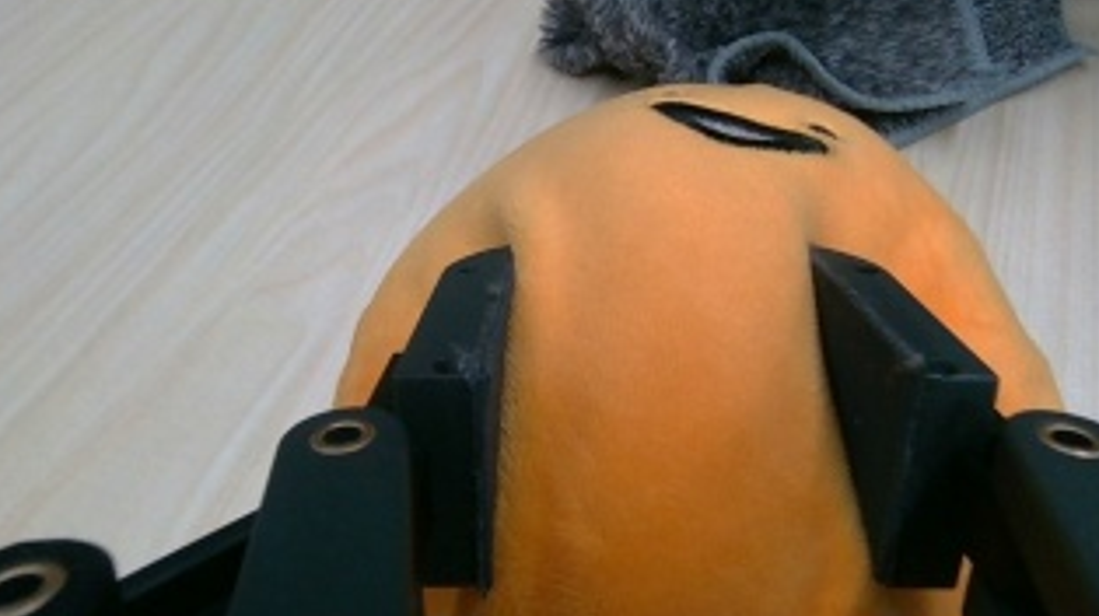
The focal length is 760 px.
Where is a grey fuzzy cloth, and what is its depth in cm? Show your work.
Position in the image: (887, 15)
Opposite edges: (543, 37), (1057, 13)
Span in pixels = √((1057 - 543)² + (37 - 13)²) = 515 px
Real span ≈ 18.2 cm
Distance from the camera = focal length × real span / span in pixels = 760 × 18.2 / 515 = 26.9 cm
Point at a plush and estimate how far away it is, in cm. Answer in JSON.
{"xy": [680, 561], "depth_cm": 8.1}
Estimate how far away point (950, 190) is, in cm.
23.9
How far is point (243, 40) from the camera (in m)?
0.310
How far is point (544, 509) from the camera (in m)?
0.084
